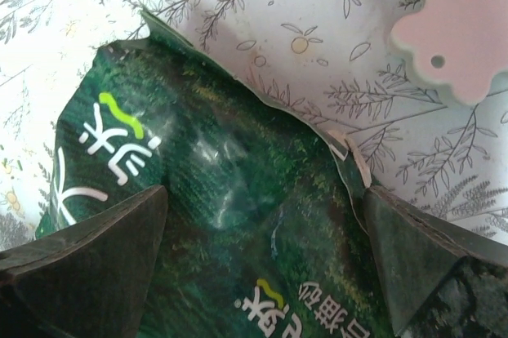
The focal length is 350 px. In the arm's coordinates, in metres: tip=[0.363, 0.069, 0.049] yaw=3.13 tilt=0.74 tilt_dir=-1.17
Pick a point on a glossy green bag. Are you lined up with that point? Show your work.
Glossy green bag: at (266, 277)
Where the gripper would land if lowered vertically: (264, 194)
Gap right in the image ≈ 0.005 m
Gap up in the image ≈ -0.031 m
Image right, in the arm's axes = (cos(yaw), sin(yaw)) = (cos(3.13), sin(3.13)) = (-1.000, 0.012)
Image up, in the arm's axes = (-sin(yaw), cos(yaw)) = (-0.012, -1.000)
Move = gap right × image right + gap up × image up = 0.005 × (-1.000, 0.012) + (-0.031) × (-0.012, -1.000) = (-0.005, 0.031) m
Goal = tip + move = (0.363, 0.069) + (-0.005, 0.031) = (0.358, 0.100) m
Length of the move = √((-0.005)² + 0.031²) = 0.031 m
Lined up (within 0.02 m)? 0.031 ≥ 0.02, so no
